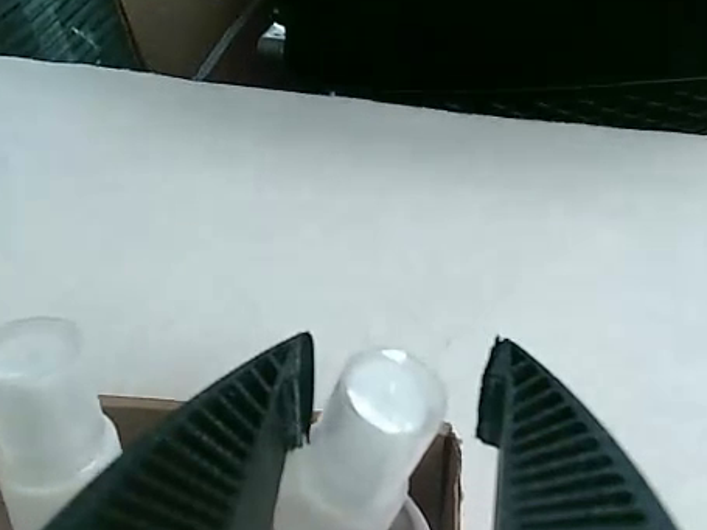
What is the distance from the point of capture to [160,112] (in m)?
0.49

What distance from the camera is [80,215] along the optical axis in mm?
420

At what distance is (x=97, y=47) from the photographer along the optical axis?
121.1 centimetres

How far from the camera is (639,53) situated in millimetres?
491

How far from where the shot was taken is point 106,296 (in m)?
0.37

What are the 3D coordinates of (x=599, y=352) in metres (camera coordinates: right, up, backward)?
(0.112, -0.040, -0.319)

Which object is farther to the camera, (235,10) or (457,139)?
(235,10)

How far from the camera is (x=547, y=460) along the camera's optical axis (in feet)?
0.33

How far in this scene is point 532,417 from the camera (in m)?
0.11

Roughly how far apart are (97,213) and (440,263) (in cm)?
20.7

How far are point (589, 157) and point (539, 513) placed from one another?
35.9 centimetres

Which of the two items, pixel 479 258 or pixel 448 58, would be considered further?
pixel 448 58

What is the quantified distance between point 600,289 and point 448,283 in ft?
0.24

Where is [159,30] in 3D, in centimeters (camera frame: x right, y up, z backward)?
(-35.4, 42.8, -129.2)

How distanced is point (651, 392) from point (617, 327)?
0.120 ft

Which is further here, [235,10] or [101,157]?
[235,10]

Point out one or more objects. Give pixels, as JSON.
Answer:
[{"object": "bottle", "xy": [370, 439]}]

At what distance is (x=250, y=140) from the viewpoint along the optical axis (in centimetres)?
45.7
